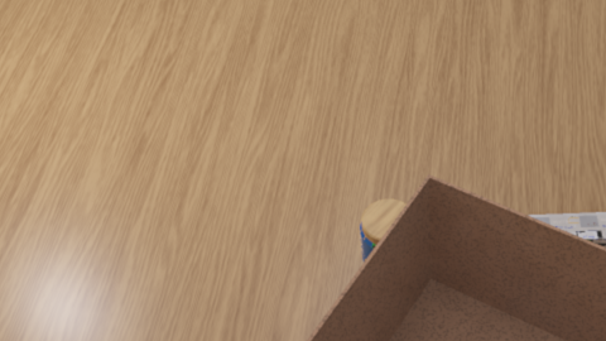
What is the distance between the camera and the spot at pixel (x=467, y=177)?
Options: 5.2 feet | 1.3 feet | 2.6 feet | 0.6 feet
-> 5.2 feet
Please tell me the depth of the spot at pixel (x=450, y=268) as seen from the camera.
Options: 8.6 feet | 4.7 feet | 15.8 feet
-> 4.7 feet
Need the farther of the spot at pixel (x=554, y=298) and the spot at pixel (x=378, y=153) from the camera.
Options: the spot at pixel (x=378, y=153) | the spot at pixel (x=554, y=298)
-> the spot at pixel (x=378, y=153)
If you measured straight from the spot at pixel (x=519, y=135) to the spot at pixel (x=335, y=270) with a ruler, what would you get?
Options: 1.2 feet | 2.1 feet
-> 1.2 feet
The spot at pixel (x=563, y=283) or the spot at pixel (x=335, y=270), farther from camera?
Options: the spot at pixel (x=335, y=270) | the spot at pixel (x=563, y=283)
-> the spot at pixel (x=335, y=270)
